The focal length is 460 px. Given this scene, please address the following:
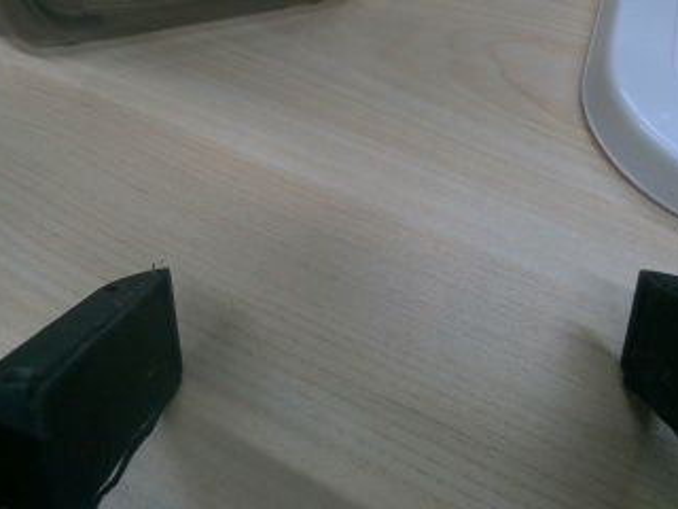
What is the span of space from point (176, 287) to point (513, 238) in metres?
0.080

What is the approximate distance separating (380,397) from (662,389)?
50mm

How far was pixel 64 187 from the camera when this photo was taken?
0.396 ft

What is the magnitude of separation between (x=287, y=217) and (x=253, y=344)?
3.2 centimetres

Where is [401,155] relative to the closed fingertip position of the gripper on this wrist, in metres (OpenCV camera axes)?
(0.003, -0.033, 0.010)

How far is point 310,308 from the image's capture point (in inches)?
4.07

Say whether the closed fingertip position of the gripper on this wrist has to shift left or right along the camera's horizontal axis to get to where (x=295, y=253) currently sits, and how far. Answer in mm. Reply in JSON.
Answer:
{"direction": "left", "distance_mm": 24}

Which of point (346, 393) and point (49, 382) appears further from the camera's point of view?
point (346, 393)

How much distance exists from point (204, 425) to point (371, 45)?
0.116 m

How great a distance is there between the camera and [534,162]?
119 mm

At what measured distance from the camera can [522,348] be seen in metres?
0.097

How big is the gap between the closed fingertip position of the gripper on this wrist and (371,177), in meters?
0.028

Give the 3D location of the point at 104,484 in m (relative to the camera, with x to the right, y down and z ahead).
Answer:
(-0.032, 0.032, 0.064)

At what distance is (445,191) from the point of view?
116 mm

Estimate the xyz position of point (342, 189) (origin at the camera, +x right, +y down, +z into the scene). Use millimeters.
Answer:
(1, -16, 117)

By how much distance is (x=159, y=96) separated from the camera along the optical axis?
0.134 meters

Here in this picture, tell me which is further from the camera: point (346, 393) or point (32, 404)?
point (346, 393)

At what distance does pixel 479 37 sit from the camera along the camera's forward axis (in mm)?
142

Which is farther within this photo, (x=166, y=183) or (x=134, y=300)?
(x=166, y=183)

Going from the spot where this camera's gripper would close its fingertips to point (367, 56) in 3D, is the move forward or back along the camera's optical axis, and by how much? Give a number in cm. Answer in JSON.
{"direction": "forward", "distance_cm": 2.7}

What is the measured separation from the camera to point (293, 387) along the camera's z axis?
96 mm

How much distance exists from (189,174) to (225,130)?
0.66 inches

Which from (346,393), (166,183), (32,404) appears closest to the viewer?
(32,404)

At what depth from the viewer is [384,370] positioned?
9.6cm

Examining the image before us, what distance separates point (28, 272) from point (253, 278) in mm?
53

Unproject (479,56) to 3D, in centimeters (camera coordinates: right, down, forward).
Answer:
(4.3, -6.0, 13.8)

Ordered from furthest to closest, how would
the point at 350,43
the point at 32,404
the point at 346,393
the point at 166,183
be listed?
the point at 350,43 > the point at 166,183 > the point at 346,393 > the point at 32,404
